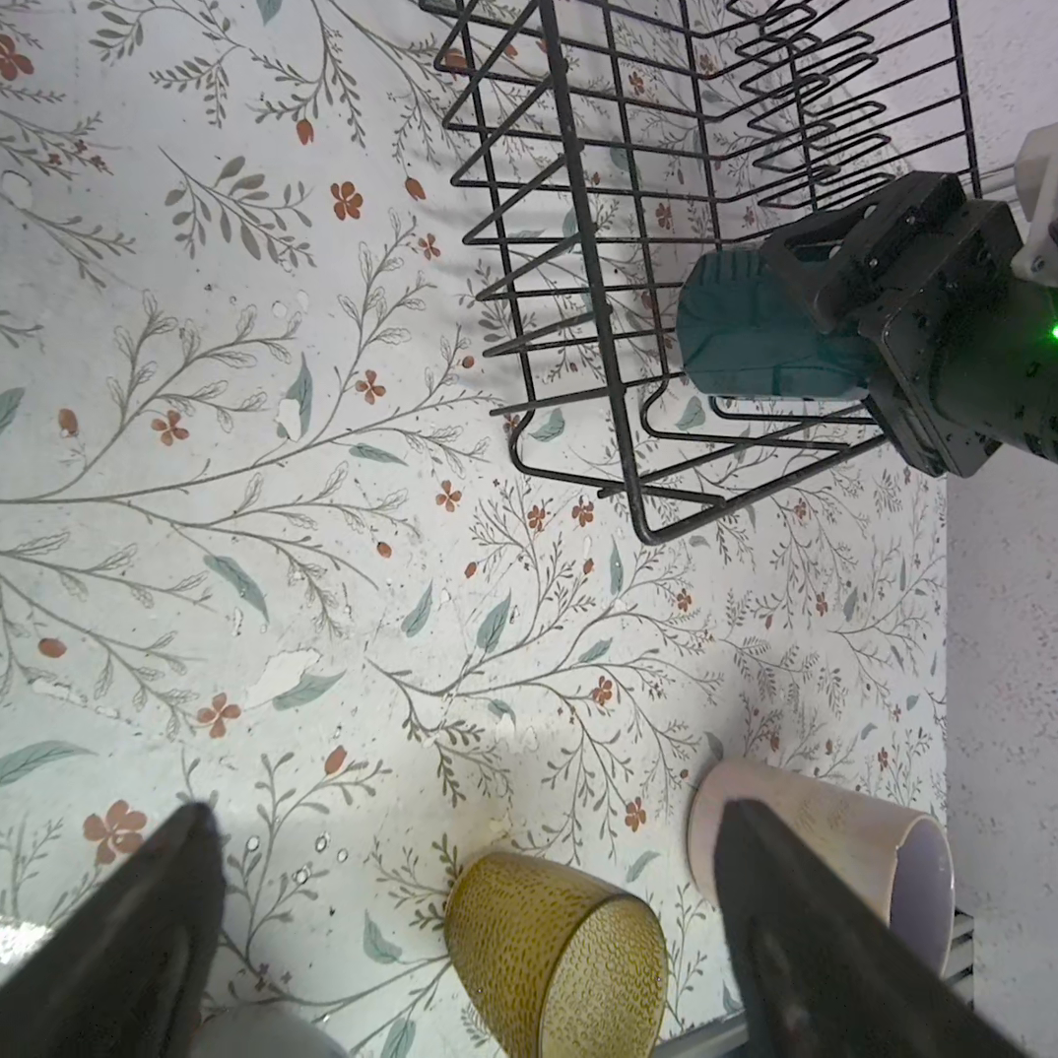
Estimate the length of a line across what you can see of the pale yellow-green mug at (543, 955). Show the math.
Actual size: about 9.1 cm
Endpoints: (450, 955), (667, 955)
Size in pixels = 667 - 450 = 217 px
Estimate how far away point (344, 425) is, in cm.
29.1
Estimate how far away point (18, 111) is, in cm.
22.7
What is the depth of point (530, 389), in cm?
35.4
